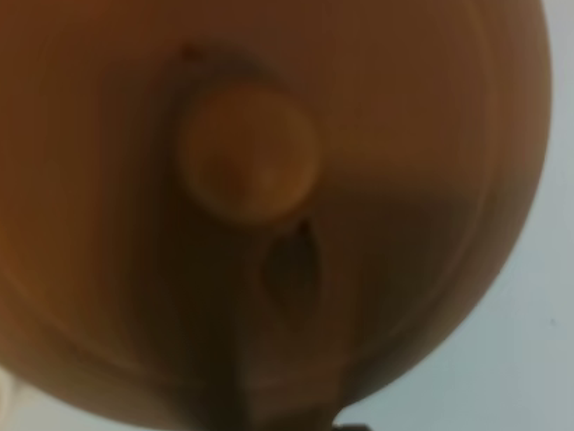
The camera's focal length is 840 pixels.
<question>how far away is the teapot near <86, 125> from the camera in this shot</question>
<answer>The camera is 134 mm from the teapot near <86, 125>.</answer>
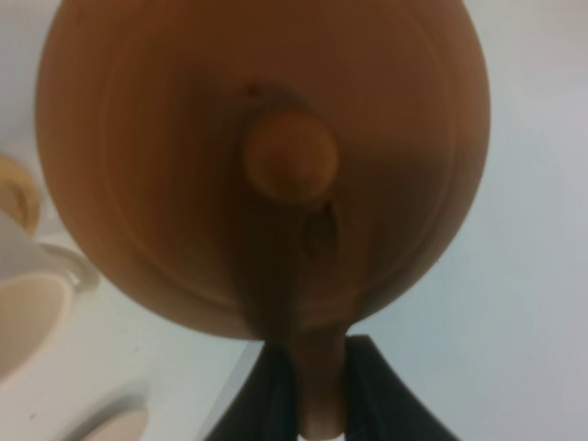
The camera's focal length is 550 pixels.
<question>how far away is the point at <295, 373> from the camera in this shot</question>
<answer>The camera is 101 mm from the point at <295, 373>.</answer>
